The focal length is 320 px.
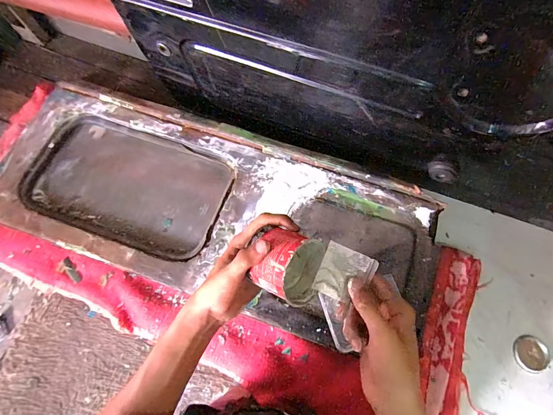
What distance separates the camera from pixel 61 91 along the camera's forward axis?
33.37 inches

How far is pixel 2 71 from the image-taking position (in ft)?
3.164

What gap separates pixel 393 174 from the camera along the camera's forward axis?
27.61 inches

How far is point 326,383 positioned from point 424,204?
0.421 m

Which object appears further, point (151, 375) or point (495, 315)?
point (495, 315)

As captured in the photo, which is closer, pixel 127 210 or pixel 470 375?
pixel 470 375

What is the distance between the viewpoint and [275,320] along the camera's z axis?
63.1 centimetres

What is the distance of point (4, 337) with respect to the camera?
1406 millimetres

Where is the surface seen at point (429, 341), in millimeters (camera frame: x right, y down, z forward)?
(315, 275, 637)

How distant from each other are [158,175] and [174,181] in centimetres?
4.5

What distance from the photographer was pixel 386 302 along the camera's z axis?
0.324 meters

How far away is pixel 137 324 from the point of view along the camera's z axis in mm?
719

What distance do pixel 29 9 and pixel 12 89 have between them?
0.231 m

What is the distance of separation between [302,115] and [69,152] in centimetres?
55.9

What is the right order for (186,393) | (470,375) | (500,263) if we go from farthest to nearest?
(186,393), (500,263), (470,375)

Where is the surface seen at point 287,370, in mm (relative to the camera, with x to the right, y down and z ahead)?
(25, 330, 654)

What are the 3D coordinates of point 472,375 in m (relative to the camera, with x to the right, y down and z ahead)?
(0.397, 0.341, 0.622)

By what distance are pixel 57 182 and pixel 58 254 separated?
0.166 metres

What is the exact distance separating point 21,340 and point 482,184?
1685 mm

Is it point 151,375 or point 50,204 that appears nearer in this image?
point 151,375

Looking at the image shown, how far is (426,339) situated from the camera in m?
0.640

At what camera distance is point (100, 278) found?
2.443ft

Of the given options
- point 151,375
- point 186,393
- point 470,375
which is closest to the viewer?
point 151,375
